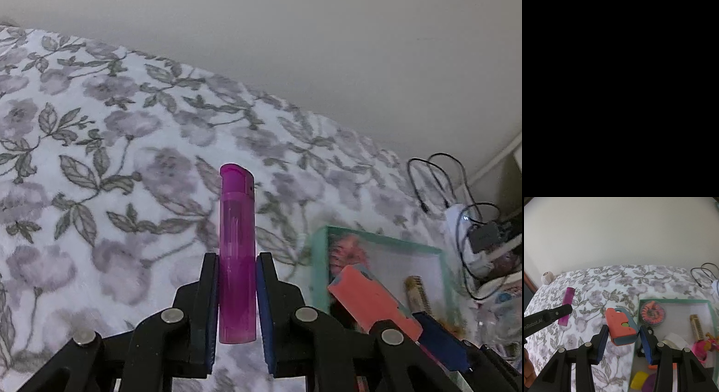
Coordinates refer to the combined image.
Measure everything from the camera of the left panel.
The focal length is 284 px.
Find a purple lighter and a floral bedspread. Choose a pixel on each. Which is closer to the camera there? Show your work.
Purple lighter: at (236, 255), depth ≈ 12.1 cm
Floral bedspread: at (28, 172), depth ≈ 24.4 cm
Depths: 12.1 < 24.4
Closer: purple lighter
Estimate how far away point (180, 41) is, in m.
0.410
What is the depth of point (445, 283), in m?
0.313
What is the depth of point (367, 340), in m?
0.070
